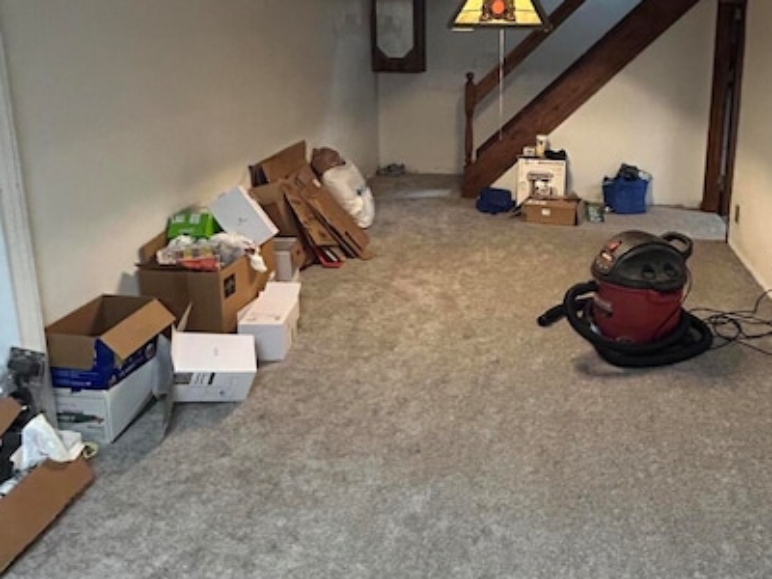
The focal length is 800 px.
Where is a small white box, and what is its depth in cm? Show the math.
Position in the image: (107, 404)
Endpoints: (58, 425), (155, 383)
Span in pixels = √((155 − 58)² + (425 − 383)²) = 106 px
True span ≈ 33.1 cm
Depth = focal length × true span ÷ span in pixels = 800 × 33.1 ÷ 106 = 249.8 cm
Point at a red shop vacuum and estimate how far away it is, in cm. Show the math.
Position in the image: (637, 302)
Endpoints: (539, 315), (703, 321)
Span in pixels = √((703 − 539)² + (321 − 315)²) = 164 px
True span ≈ 62.8 cm
Depth = focal length × true span ÷ span in pixels = 800 × 62.8 ÷ 164 = 306.3 cm
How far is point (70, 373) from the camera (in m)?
2.511
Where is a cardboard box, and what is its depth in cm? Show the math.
Position in the image: (203, 288)
Endpoints: (136, 276), (259, 292)
Span in pixels = √((259 − 136)² + (292 − 276)²) = 124 px
True span ≈ 46.1 cm
Depth = focal length × true span ÷ span in pixels = 800 × 46.1 ÷ 124 = 297.4 cm
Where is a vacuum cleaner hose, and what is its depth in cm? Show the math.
Position in the image: (635, 352)
Endpoints: (539, 315), (703, 352)
Span in pixels = √((703 − 539)² + (352 − 315)²) = 168 px
True span ≈ 65.0 cm
Depth = focal length × true span ÷ span in pixels = 800 × 65.0 ÷ 168 = 309.5 cm
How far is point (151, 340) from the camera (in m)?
2.702
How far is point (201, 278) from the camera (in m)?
2.955
